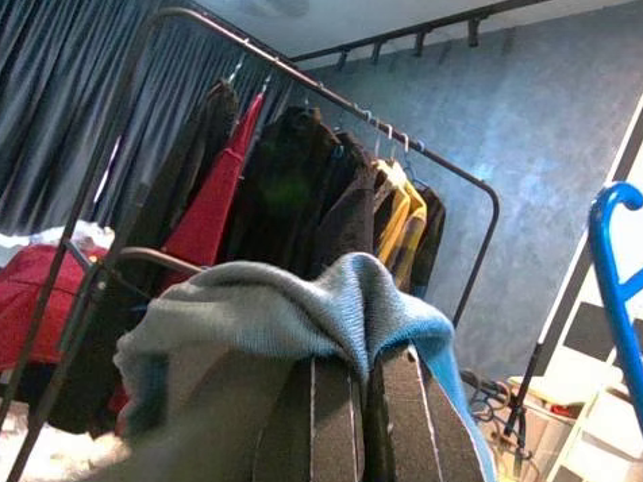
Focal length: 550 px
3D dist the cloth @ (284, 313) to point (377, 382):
0.020 m
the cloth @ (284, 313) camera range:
0.092 m
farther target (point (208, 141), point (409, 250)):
Point (409, 250)
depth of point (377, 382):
0.083 m
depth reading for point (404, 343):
0.093 m
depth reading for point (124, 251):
0.821 m
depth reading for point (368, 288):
0.100 m
